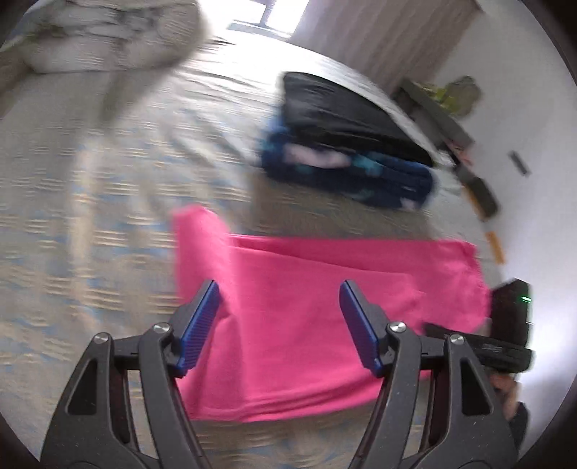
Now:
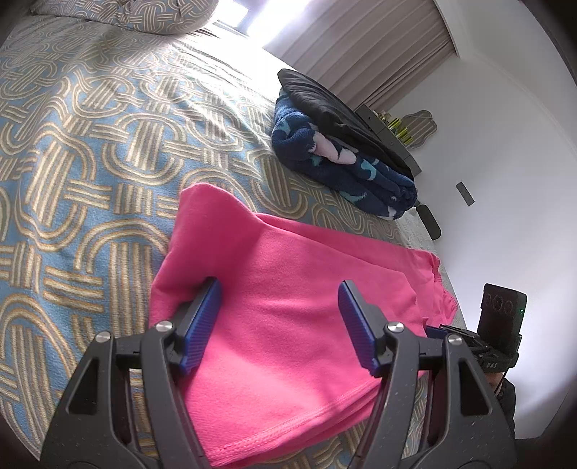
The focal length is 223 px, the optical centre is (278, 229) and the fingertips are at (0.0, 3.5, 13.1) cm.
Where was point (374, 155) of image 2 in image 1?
[376, 150]
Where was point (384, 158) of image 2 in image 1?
[389, 150]
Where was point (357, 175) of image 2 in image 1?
[358, 175]
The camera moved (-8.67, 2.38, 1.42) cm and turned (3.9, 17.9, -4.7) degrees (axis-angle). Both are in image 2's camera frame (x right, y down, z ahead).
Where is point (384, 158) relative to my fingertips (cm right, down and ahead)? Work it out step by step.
In image 1: (389, 150)
Lens distortion: large, but it mostly cancels out here
Corrected for the turn = (389, 150) rotated by (-3.9, -17.9, 4.7) degrees = (315, 179)
Shift in x = 315 − 384 = -69 px
Pixels from centre = 315 − 278 = 37 px
Depth = (focal length × move right − pixels from centre × move ahead) ÷ shift = (223 × (-8.67) − 37 × 1.42) ÷ (-69) = (-1933.41 − 52.54) ÷ (-69) = -1985.95 ÷ (-69) = 28.8 cm
Right of the camera ≈ 15.6 cm
Down from the camera ≈ -10.4 cm
From the fingertips = (right, down, depth) − fingertips = (15.6, -10.4, 28.8) − (0.0, 3.5, 13.1) = (15.6, -13.9, 15.7) cm
Is that point where the fingertips would close? no
